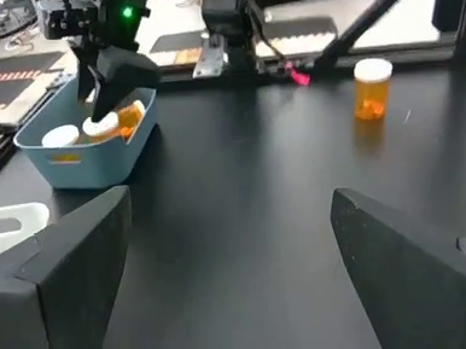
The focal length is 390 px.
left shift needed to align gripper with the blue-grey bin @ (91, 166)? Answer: Yes.
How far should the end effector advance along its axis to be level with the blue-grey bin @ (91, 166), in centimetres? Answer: 32.8 centimetres.
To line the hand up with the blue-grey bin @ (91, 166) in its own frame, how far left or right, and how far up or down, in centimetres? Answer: 13.8 centimetres to the left and 13.8 centimetres down.
